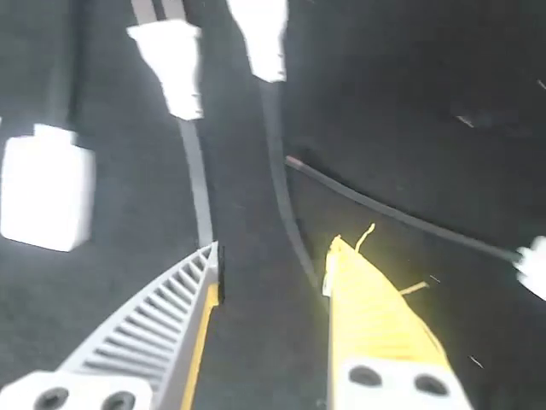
The vector from the white block seen at (47,188) to the point at (519,219) has a length of 22 cm.
The z-distance from the camera to the point at (283,106) is 18 cm.
From the look of it, the white plug seen at (170,60) is 17 cm from the camera.
Of the point at (232,270) and the white block seen at (47,188), the one farther from the camera is the point at (232,270).
